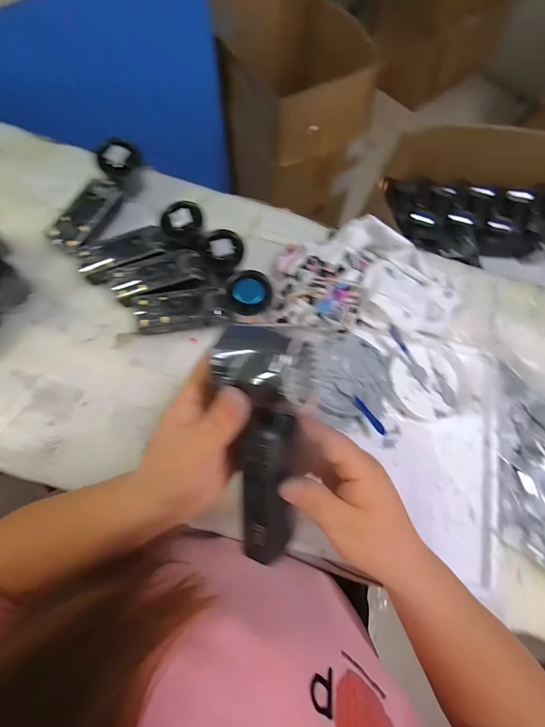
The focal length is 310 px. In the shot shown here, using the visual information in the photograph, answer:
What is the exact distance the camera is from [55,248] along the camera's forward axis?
40.3 cm

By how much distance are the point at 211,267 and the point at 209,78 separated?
78.0 centimetres

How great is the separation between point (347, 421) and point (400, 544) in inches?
5.99

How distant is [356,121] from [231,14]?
0.619 metres

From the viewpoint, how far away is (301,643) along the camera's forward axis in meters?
0.201

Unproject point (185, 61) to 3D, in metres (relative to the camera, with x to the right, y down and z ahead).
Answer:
(-0.215, -0.743, 0.775)

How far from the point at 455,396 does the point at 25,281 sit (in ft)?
1.817

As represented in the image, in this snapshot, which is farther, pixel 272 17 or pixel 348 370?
pixel 272 17

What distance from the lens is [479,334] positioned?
1.442ft

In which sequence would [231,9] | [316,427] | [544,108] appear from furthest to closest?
[544,108] → [231,9] → [316,427]

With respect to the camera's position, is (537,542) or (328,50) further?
(328,50)

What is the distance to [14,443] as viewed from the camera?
34.8cm

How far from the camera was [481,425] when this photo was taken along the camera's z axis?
377mm

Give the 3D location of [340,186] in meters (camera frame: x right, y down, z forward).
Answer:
(0.241, -0.630, 1.119)

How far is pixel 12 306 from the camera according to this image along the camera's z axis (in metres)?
0.387

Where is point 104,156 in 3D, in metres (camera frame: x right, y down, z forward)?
(-0.219, -0.270, 0.410)

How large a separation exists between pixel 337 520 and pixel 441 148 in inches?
35.71

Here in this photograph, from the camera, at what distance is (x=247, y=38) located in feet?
3.631

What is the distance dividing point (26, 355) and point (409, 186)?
2.954 ft

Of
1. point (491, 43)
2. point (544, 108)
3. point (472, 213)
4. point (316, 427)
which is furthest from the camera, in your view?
point (491, 43)

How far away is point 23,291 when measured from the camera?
395 mm

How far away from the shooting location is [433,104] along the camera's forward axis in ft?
5.375

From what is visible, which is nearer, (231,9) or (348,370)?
(348,370)
